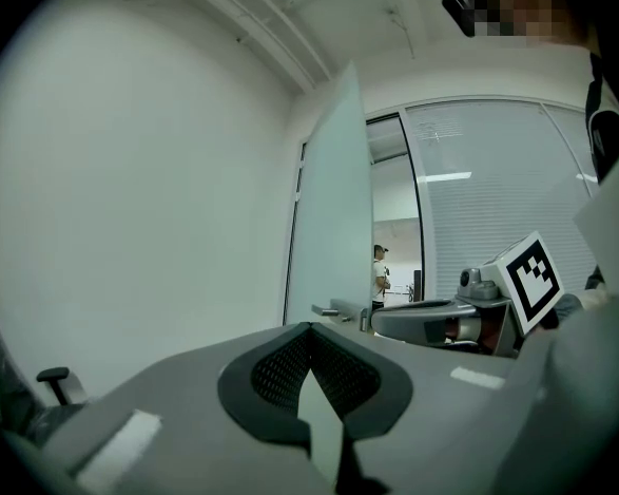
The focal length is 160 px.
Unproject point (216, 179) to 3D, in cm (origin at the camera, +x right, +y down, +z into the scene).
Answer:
(-58.6, -43.1, 88.3)

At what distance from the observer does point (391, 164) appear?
829mm

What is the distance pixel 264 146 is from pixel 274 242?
2.718ft

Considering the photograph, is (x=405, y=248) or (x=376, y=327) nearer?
(x=376, y=327)

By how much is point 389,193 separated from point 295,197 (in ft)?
2.23

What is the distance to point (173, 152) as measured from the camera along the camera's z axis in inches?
25.68

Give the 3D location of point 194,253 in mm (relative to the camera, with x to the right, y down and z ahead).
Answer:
(-645, 34, 779)

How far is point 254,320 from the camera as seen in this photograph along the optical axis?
1.06 metres

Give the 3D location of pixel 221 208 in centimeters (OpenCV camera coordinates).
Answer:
(-55.2, -24.9, 91.8)

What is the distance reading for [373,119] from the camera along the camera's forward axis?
93.4cm

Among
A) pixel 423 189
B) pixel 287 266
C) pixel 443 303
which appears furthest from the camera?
pixel 287 266

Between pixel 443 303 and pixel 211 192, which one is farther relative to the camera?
pixel 211 192

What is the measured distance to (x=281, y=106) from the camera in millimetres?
1363

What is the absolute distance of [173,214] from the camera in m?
0.69

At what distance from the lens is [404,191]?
0.77 meters

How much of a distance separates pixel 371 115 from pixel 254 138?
92.0 cm

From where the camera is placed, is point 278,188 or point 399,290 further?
point 278,188

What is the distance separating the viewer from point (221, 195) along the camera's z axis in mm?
916

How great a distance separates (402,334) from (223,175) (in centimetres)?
116.5

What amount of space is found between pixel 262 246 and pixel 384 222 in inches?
33.02

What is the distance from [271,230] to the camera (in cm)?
119.9

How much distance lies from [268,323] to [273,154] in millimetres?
1395

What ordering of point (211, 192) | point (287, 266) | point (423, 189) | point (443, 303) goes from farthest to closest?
point (287, 266) > point (211, 192) > point (423, 189) > point (443, 303)
